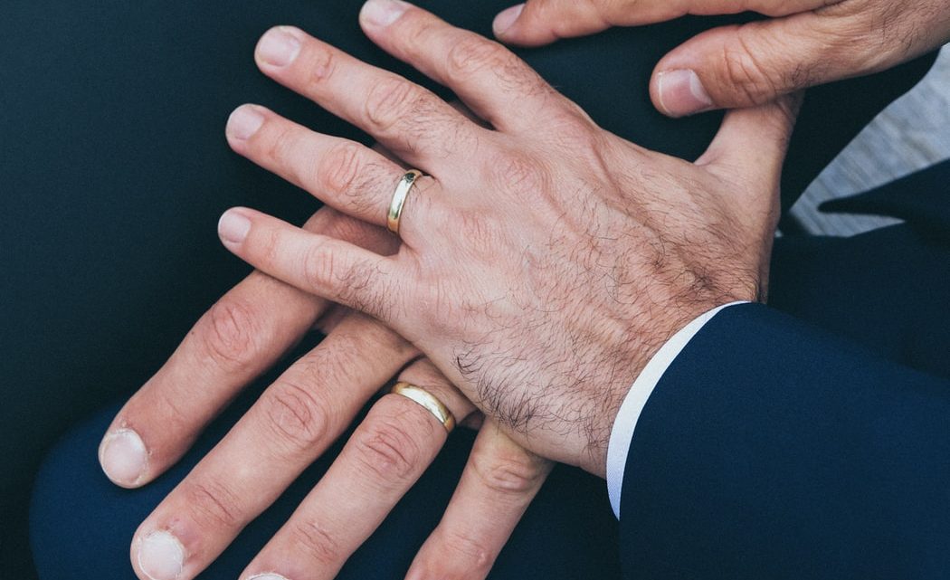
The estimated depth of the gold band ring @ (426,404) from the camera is 316 millimetres.
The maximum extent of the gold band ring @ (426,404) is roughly 21 millimetres.
